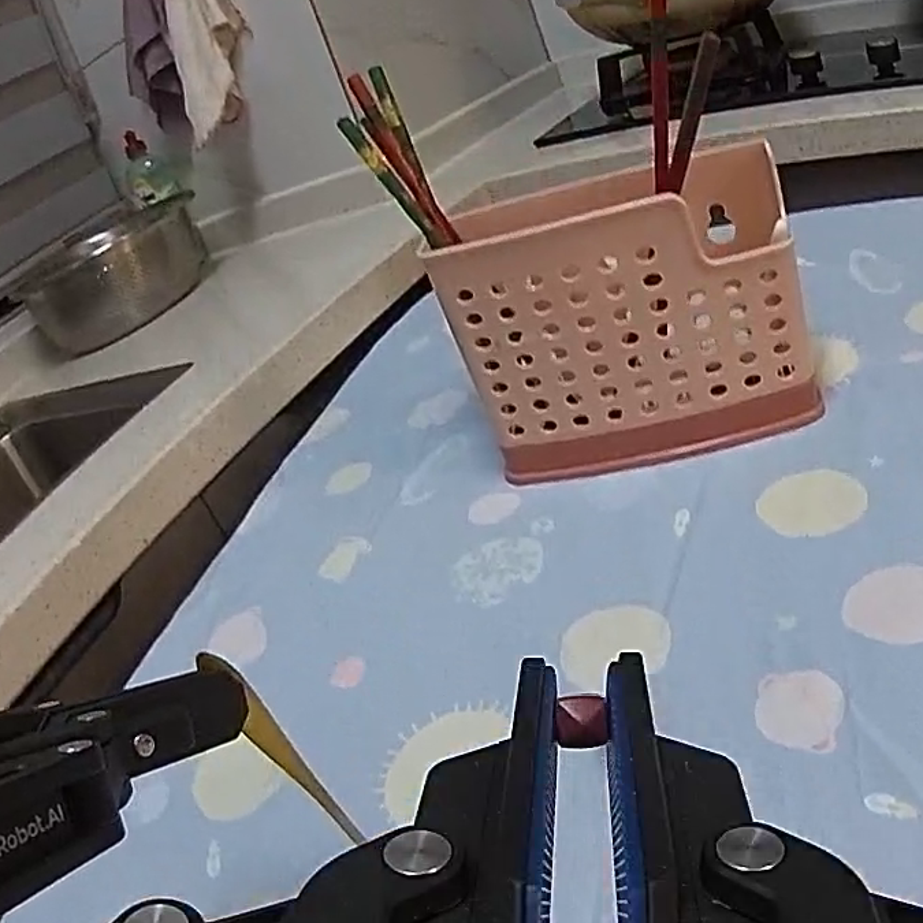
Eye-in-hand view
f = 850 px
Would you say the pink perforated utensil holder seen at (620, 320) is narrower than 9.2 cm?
no
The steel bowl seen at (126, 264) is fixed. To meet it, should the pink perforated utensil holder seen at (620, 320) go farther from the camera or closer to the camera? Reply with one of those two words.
farther
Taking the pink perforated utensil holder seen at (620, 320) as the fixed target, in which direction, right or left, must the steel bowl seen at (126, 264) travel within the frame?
right
